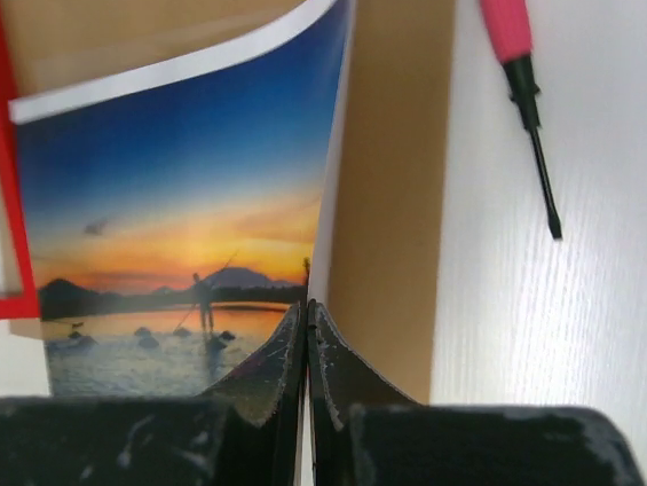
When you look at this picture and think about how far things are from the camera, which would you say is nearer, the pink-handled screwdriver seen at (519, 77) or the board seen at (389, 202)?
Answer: pink-handled screwdriver
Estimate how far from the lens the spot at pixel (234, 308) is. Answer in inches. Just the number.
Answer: 13.4
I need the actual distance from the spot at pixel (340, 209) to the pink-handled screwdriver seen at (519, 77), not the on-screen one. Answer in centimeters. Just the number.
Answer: 13.2
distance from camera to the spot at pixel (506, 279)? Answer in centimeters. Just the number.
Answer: 27.9
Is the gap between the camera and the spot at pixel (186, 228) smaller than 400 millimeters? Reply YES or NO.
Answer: YES.
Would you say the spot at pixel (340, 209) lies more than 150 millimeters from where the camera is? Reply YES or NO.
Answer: YES.
